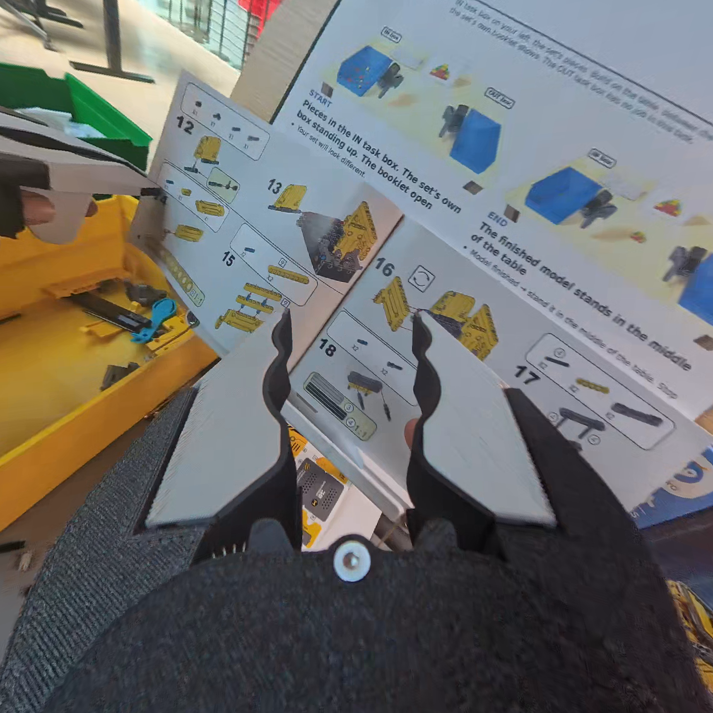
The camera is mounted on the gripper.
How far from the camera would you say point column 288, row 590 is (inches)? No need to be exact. roughly 2 in
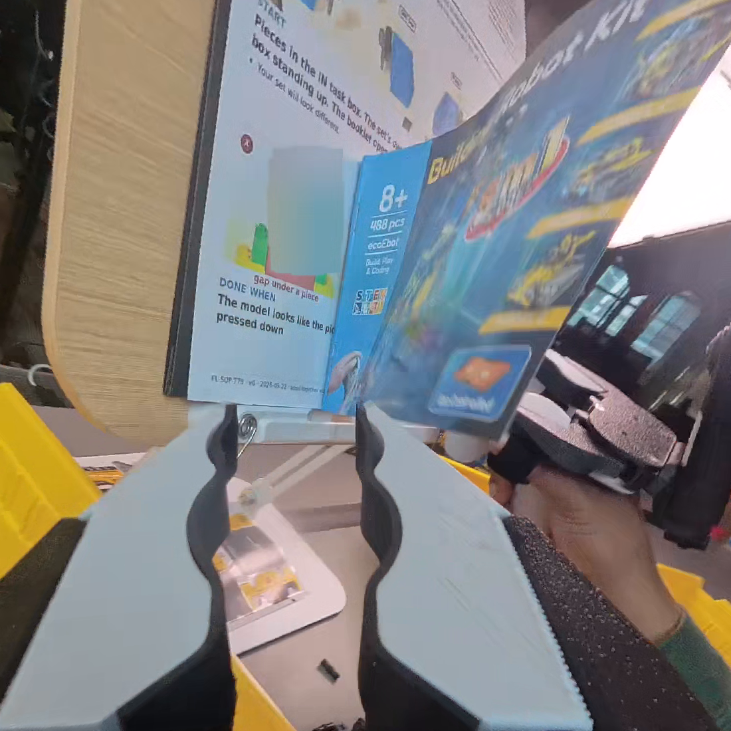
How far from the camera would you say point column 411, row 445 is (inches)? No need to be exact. roughly 5 in
